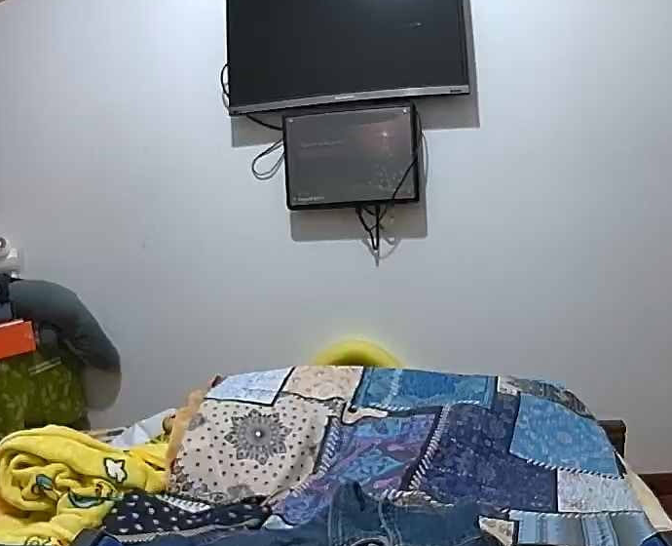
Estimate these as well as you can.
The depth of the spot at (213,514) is 0.77 m.
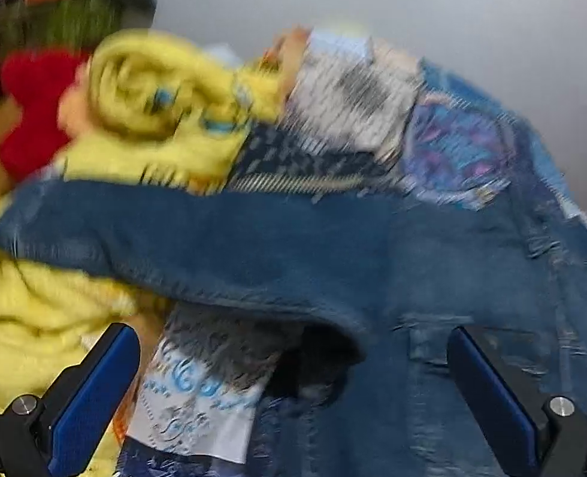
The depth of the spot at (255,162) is 0.39 m.
